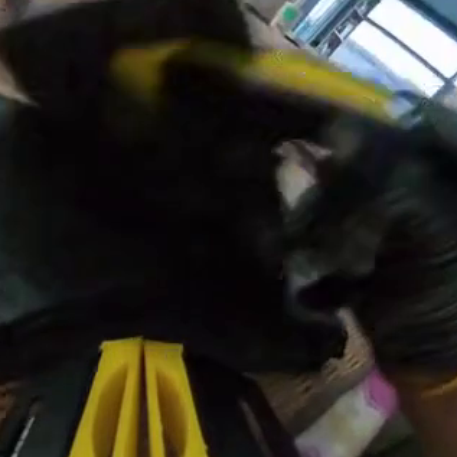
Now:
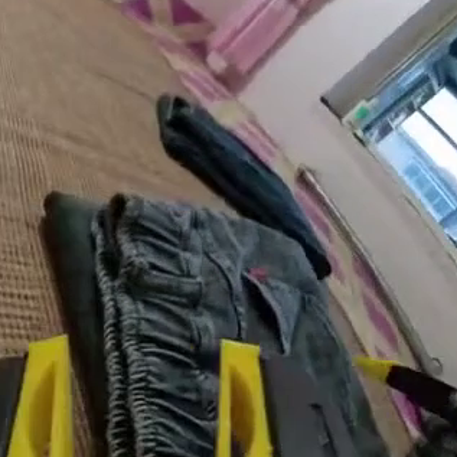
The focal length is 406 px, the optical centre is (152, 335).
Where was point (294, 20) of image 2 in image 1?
out of view
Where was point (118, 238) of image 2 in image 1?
moved
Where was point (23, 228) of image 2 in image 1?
out of view
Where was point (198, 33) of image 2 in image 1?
out of view
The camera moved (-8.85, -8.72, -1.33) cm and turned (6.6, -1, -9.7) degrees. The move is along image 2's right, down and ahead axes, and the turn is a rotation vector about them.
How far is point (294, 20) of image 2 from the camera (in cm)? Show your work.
Same point in image 1: out of view, so can't triangulate
Depth by eye ≈ 134.5 cm
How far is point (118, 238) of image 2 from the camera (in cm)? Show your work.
Same point in image 1: it moved, so can't triangulate
Depth by eye ≈ 24.4 cm
